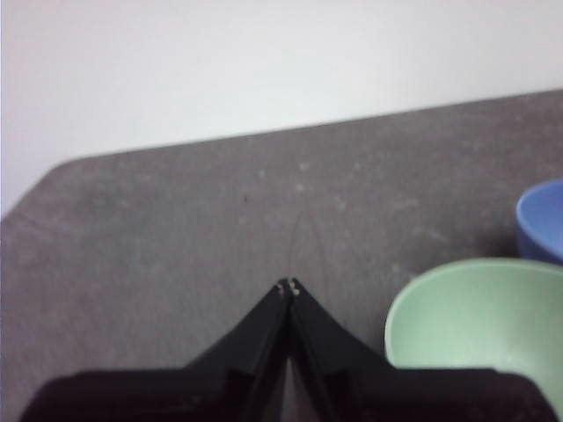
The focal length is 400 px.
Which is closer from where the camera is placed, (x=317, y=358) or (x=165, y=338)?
(x=317, y=358)

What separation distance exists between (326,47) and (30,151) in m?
0.579

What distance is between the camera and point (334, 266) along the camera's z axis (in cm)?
39.9

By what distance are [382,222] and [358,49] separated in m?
0.421

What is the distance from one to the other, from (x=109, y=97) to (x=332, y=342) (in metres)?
0.751

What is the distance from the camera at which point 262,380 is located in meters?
0.083

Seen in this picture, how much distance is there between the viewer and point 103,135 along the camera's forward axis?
0.752 meters

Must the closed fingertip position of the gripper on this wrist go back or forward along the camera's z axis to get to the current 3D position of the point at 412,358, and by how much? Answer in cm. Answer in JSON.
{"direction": "forward", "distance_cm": 10.9}

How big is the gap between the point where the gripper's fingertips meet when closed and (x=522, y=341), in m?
0.211

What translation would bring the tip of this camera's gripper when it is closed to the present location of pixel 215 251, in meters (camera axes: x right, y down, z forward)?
(-0.081, 0.018, 0.313)

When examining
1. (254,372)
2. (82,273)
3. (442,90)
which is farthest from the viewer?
(442,90)

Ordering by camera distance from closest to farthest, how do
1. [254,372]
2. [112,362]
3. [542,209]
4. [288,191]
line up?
1. [254,372]
2. [112,362]
3. [542,209]
4. [288,191]

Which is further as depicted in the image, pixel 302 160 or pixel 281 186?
pixel 302 160

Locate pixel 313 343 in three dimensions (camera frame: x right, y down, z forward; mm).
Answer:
(6, 29, 89)

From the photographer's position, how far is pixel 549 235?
1.160ft

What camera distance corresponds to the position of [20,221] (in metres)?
0.558

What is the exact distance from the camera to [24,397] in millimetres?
302

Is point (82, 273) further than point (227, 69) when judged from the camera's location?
No

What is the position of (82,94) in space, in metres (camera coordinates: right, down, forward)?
(-0.365, -0.208, 0.713)

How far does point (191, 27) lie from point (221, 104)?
13.7 cm

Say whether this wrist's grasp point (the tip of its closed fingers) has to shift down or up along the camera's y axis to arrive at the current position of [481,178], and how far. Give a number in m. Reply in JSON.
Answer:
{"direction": "up", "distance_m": 0.070}

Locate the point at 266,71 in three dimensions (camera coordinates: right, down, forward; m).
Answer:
(-0.039, -0.259, 0.740)

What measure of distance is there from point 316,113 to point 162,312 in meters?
0.543

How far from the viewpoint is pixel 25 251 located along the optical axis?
0.488m

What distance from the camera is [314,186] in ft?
1.841

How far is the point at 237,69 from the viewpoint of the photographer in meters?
0.730

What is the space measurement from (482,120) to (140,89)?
24.23 inches
